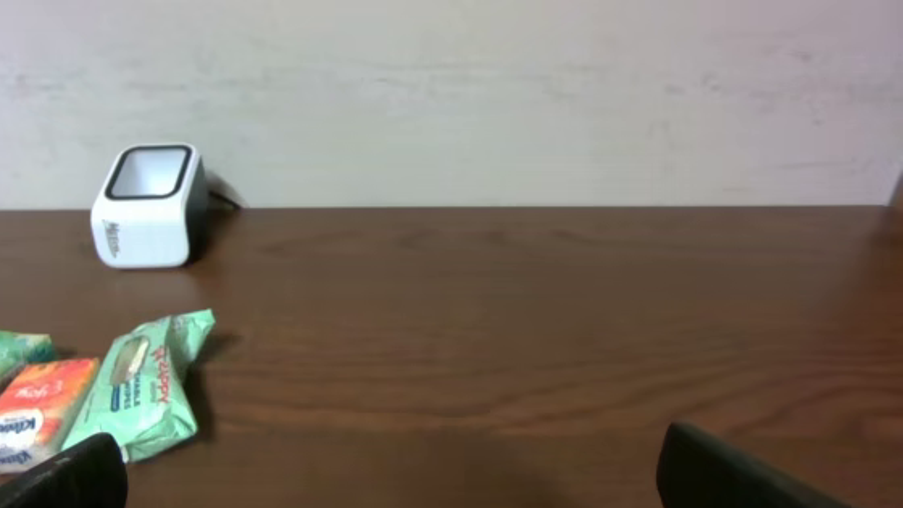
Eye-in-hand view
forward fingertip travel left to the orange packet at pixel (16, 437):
5.9 in
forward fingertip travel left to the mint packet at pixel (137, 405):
6.5 in
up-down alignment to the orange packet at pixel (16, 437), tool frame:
4.7 in down
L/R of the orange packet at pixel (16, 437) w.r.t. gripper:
left
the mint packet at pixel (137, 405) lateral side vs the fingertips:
left
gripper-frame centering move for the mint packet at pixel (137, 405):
5.5 in left, then 4.3 in down
